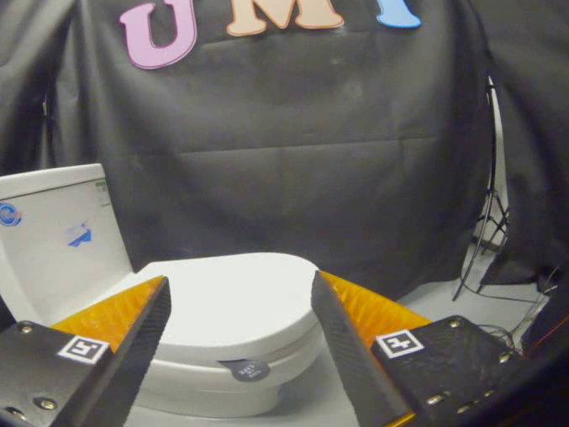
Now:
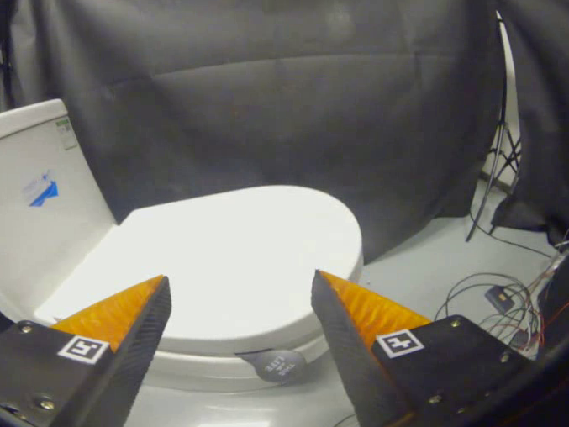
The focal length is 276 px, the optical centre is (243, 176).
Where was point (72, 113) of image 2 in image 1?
[108, 176]
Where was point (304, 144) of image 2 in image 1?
[299, 220]
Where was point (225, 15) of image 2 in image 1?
[241, 105]
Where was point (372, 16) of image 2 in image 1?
[364, 106]
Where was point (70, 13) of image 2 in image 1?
[109, 79]
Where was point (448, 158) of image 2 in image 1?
[432, 229]
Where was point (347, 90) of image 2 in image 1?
[338, 173]
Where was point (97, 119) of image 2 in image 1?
[125, 182]
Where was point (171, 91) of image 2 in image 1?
[191, 167]
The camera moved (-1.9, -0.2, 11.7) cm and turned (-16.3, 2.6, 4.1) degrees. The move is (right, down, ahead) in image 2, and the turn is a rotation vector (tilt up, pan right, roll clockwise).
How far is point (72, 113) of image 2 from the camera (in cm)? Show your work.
In image 1: (108, 176)
Lens distortion: too large to triangulate
Estimated depth: about 64.2 cm
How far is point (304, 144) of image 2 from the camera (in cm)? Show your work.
In image 1: (299, 220)
Lens distortion: too large to triangulate
Estimated depth: about 61.0 cm
